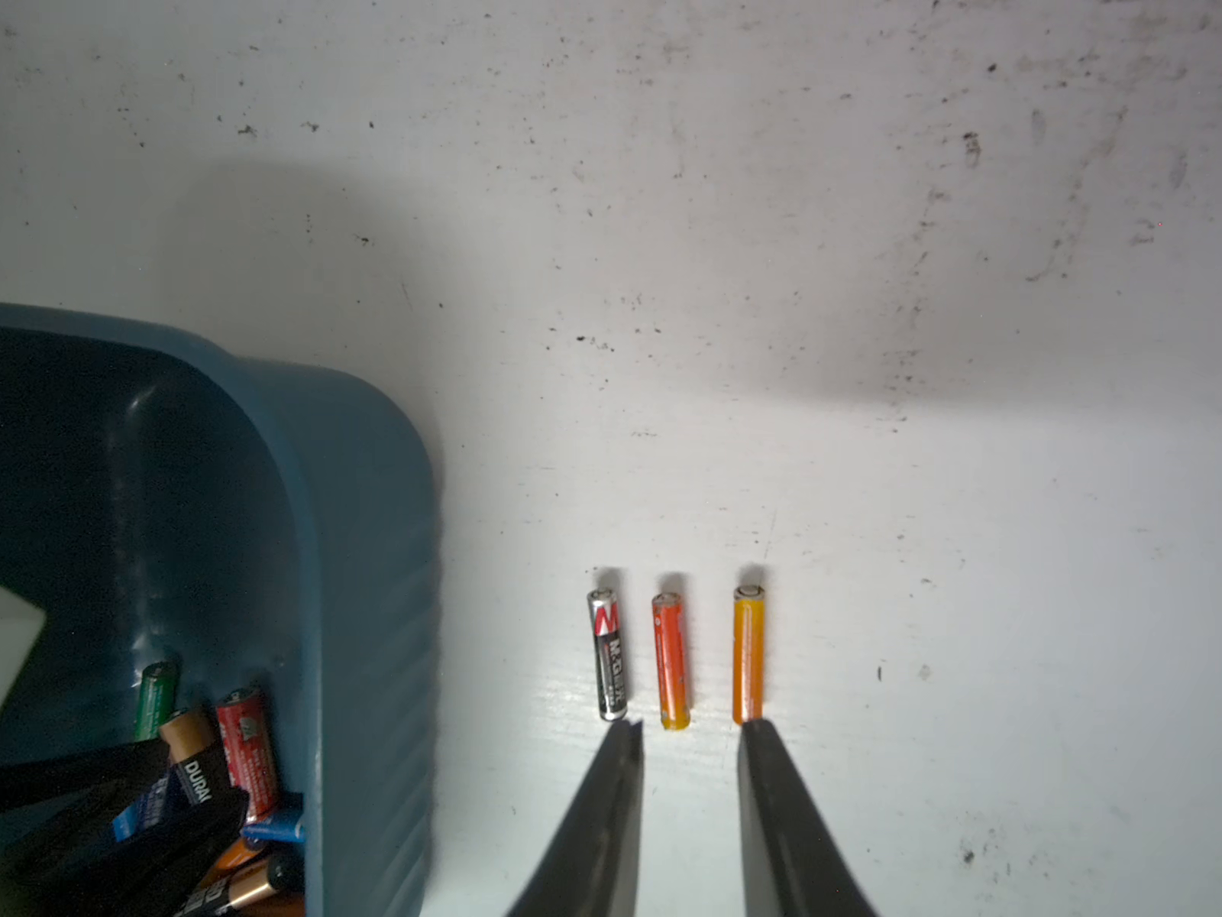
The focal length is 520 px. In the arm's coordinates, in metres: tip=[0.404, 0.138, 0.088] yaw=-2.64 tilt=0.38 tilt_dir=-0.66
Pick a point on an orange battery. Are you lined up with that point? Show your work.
Orange battery: at (670, 603)
Going straight down, the gripper lands at: (718, 586)
Gap right in the picture ≈ -0.014 m
Gap up in the picture ≈ -0.003 m
Picture right, in the arm's axes = (cos(yaw), sin(yaw)) = (cos(-2.64), sin(-2.64)) = (-0.877, -0.481)
Picture up, in the arm's axes = (-sin(yaw), cos(yaw)) = (0.481, -0.877)
Move = gap right · picture right + gap up · picture up = -0.014 · (-0.877, -0.481) + (-0.003) · (0.481, -0.877) = (0.011, 0.009) m
Target = tip + move = (0.404, 0.138) + (0.011, 0.009) = (0.415, 0.147) m
Distance to move = √(0.011² + 0.009²) = 0.014 m
Lined up (within 0.02 m)? 0.014 < 0.02, so yes
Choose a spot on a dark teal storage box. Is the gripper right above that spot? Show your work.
Dark teal storage box: at (196, 494)
Going straight down, the gripper lands at: (718, 586)
Gap right in the picture ≈ -0.207 m
Gap up in the picture ≈ 0.022 m
Picture right, in the arm's axes = (cos(yaw), sin(yaw)) = (cos(-2.64), sin(-2.64)) = (-0.877, -0.481)
Picture up, in the arm's axes = (-sin(yaw), cos(yaw)) = (0.481, -0.877)
Move = gap right · picture right + gap up · picture up = -0.207 · (-0.877, -0.481) + 0.022 · (0.481, -0.877) = (0.192, 0.080) m
Target = tip + move = (0.404, 0.138) + (0.192, 0.080) = (0.596, 0.218) m
Distance to move = √(0.192² + 0.080²) = 0.208 m
Lined up (within 0.02 m)? 0.208 ≥ 0.02, so no
